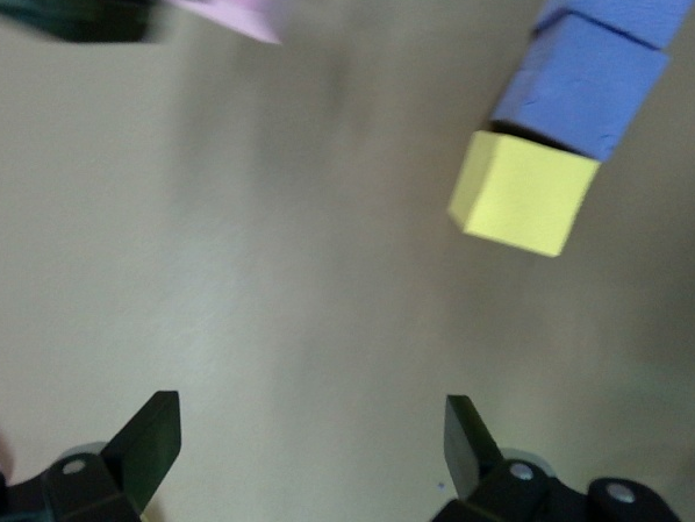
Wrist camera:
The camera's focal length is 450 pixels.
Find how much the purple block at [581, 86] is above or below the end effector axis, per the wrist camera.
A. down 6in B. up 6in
B
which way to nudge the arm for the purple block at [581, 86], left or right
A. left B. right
B
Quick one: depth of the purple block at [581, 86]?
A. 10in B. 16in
A
